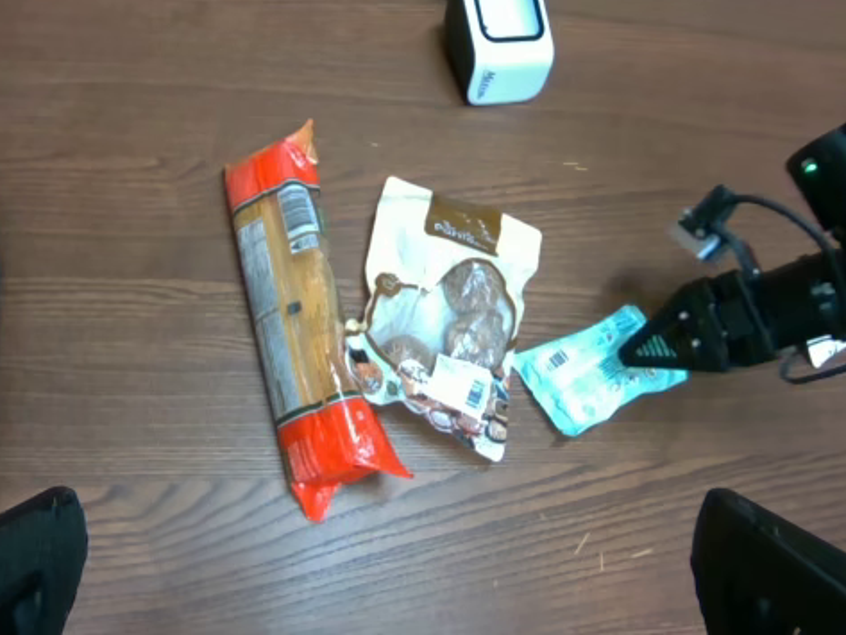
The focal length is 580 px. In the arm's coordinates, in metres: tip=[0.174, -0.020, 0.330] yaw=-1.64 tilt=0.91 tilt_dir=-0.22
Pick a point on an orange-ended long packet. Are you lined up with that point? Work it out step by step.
Orange-ended long packet: at (331, 435)
Going straight down, the gripper lands at: (278, 569)
Offset right in the picture ≈ 0.025 m
Offset up in the picture ≈ 0.082 m
Picture right, in the arm's axes = (cos(yaw), sin(yaw)) = (cos(-1.64), sin(-1.64)) = (-0.069, -0.998)
Picture up, in the arm's axes = (-sin(yaw), cos(yaw)) = (0.998, -0.069)
Move = offset right * picture right + offset up * picture up = 0.025 * (-0.069, -0.998) + 0.082 * (0.998, -0.069) = (0.080, -0.031) m
Goal = tip + move = (0.174, -0.020) + (0.080, -0.031) = (0.254, -0.051) m
Distance to move = sqrt(0.080^2 + (-0.031)^2) = 0.086 m
Lined up (within 0.02 m)? 0.086 >= 0.02, so no
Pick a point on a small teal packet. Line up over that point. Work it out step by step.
Small teal packet: at (578, 378)
Going straight down, the gripper lands at: (278, 569)
Offset right in the picture ≈ 0.225 m
Offset up in the picture ≈ 0.144 m
Picture right, in the arm's axes = (cos(yaw), sin(yaw)) = (cos(-1.64), sin(-1.64)) = (-0.069, -0.998)
Picture up, in the arm's axes = (-sin(yaw), cos(yaw)) = (0.998, -0.069)
Move = offset right * picture right + offset up * picture up = 0.225 * (-0.069, -0.998) + 0.144 * (0.998, -0.069) = (0.128, -0.234) m
Goal = tip + move = (0.174, -0.020) + (0.128, -0.234) = (0.302, -0.254) m
Distance to move = sqrt(0.128^2 + (-0.234)^2) = 0.267 m
Already lined up (within 0.02 m)? 0.267 >= 0.02, so no
